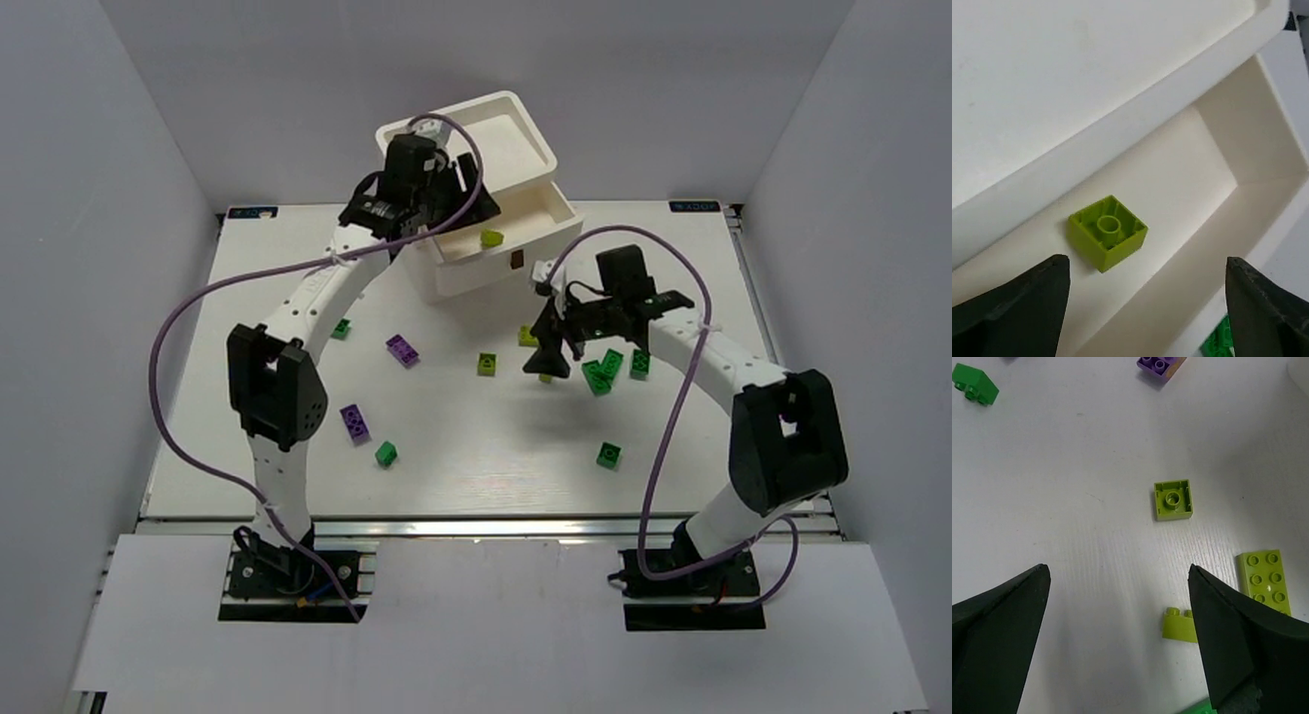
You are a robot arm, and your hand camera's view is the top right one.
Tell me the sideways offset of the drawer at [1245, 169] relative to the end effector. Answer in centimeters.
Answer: 6.9 cm to the right.
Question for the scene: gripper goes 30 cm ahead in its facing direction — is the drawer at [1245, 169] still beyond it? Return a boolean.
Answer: False
